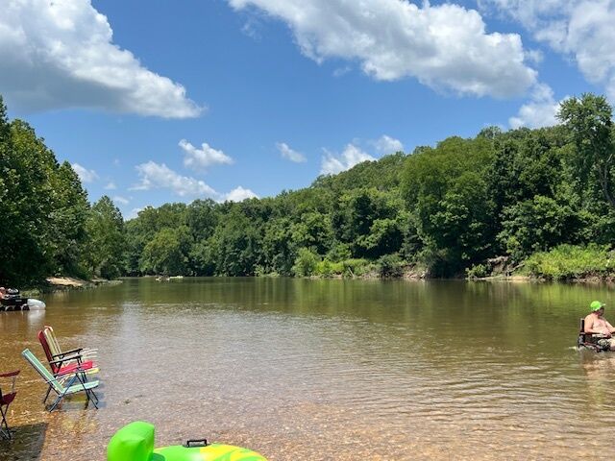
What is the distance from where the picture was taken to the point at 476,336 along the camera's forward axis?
18531 mm

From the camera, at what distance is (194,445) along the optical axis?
17.8 feet

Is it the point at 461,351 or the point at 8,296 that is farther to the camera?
the point at 8,296

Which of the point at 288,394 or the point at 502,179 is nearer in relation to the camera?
the point at 288,394

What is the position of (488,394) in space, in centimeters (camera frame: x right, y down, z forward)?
(379, 343, 1096)

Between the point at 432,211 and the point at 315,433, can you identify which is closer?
the point at 315,433

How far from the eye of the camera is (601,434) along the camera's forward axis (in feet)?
27.2

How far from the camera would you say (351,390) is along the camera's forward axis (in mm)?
11555

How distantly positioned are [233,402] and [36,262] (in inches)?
1505

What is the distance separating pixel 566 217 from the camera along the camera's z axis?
5878cm

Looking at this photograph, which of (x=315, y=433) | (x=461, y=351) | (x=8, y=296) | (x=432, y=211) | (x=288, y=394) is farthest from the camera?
(x=432, y=211)

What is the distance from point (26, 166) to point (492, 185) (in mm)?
54423

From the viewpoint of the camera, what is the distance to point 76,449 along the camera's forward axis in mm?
8141

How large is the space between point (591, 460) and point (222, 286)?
5971 cm

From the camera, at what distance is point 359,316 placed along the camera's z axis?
26.0 metres

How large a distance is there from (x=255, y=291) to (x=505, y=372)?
40.5m

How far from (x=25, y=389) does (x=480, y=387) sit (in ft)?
33.9

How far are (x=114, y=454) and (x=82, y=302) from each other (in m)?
36.0

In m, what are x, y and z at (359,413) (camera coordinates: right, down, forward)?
(0.98, 3.43, 9.80)

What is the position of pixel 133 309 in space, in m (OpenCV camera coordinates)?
(-10.72, 4.87, 32.19)

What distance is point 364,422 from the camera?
9273 millimetres

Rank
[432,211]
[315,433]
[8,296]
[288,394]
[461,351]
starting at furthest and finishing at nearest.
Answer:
[432,211]
[8,296]
[461,351]
[288,394]
[315,433]

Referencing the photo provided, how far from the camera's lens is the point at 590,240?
5741 cm
